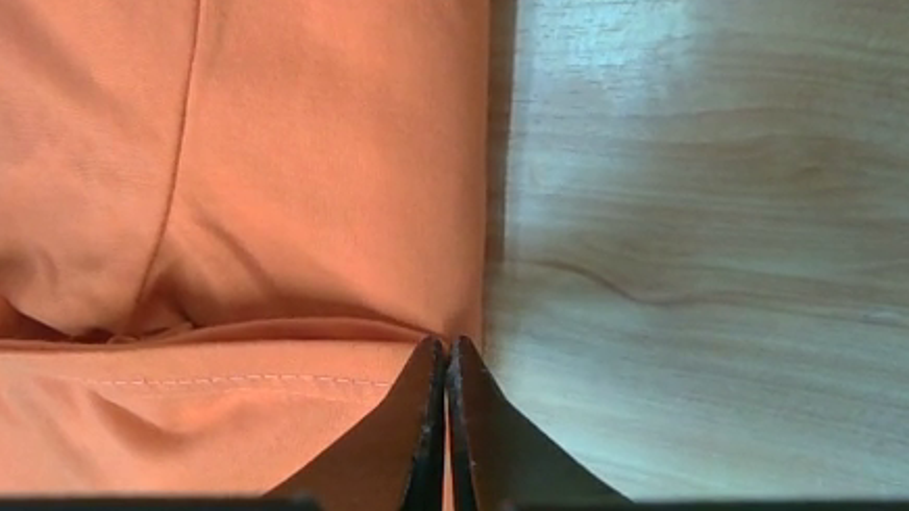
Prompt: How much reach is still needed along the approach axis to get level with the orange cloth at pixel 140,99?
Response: The along-axis distance from the fingertips to the orange cloth at pixel 140,99 works out to 0.035 meters.

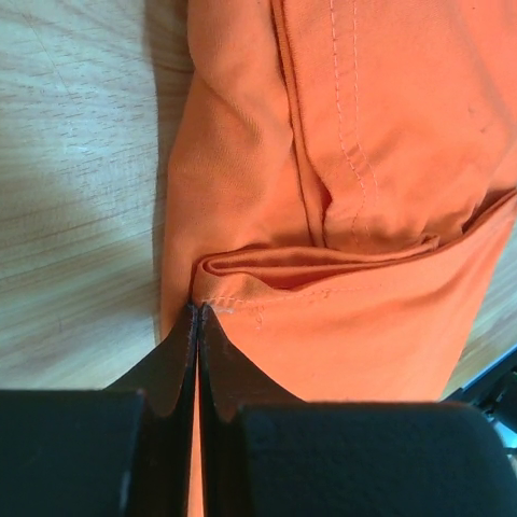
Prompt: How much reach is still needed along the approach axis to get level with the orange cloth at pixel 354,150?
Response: The along-axis distance from the fingertips to the orange cloth at pixel 354,150 works out to 0.040 meters.

